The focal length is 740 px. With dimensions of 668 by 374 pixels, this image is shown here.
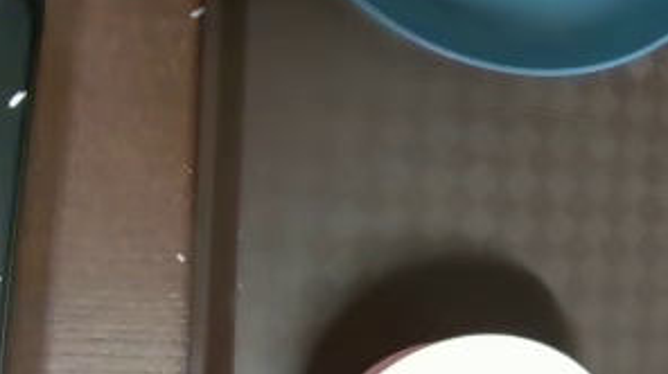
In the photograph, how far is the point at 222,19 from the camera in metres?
0.268

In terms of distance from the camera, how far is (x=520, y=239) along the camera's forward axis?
0.287 meters

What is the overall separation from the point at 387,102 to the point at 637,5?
102 mm

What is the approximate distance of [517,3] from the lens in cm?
28.4

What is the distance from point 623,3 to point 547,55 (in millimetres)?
44

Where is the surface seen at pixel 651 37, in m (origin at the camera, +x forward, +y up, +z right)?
(0.250, 0.054, 0.113)

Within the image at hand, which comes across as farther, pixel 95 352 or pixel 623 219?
pixel 623 219

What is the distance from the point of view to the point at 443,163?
0.282m

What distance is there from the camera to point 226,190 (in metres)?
0.267

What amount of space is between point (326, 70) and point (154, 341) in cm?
11.3

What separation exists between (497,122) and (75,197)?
0.154 m

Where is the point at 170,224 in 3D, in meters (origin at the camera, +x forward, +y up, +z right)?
(0.264, -0.013, -0.055)

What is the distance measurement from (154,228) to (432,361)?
105 mm

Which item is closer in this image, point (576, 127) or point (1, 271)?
point (1, 271)

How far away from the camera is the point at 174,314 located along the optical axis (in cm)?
26.4

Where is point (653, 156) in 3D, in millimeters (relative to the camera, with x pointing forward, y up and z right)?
(299, 14, 137)

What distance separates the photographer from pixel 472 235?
284 millimetres

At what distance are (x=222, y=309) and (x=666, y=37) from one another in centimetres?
18.5

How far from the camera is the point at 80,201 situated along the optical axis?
259 mm

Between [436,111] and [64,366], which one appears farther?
[436,111]

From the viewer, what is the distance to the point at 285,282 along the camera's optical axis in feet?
0.887
